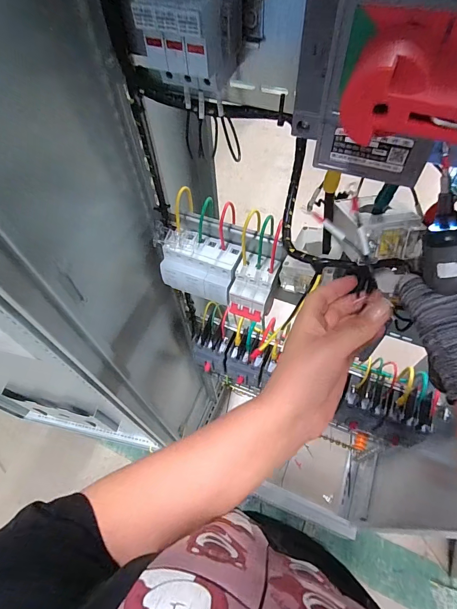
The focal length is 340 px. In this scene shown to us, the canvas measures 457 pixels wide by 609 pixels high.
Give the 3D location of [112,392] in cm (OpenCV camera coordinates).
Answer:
(-19.5, 14.8, 57.8)

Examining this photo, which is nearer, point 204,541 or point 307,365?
point 204,541

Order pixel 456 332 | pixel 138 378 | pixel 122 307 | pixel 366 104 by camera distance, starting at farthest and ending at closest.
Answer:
pixel 138 378 → pixel 122 307 → pixel 456 332 → pixel 366 104

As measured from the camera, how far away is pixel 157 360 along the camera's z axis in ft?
2.461

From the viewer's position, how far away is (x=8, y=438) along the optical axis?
4.135 ft

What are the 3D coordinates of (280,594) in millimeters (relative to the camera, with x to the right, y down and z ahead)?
(29, 165, 196)

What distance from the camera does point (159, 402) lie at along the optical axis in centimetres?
81.0

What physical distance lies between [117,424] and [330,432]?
774mm

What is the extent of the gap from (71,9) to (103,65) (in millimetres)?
59

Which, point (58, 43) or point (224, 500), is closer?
point (224, 500)

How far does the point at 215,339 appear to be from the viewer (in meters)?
0.718

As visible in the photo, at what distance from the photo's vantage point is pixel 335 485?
1203 millimetres

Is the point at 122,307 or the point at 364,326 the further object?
the point at 122,307

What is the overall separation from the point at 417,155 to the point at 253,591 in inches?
11.19

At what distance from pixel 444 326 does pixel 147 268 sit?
0.458m

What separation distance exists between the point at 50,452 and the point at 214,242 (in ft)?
4.013

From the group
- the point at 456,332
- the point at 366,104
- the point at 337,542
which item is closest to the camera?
the point at 366,104

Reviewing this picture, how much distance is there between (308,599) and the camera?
8.06 inches

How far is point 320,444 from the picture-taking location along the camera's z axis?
1.266 metres

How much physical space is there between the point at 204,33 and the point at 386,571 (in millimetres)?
1425

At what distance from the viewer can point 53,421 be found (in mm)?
1146

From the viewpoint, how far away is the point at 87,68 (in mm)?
359

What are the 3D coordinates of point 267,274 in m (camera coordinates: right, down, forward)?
(0.054, -0.042, 0.474)
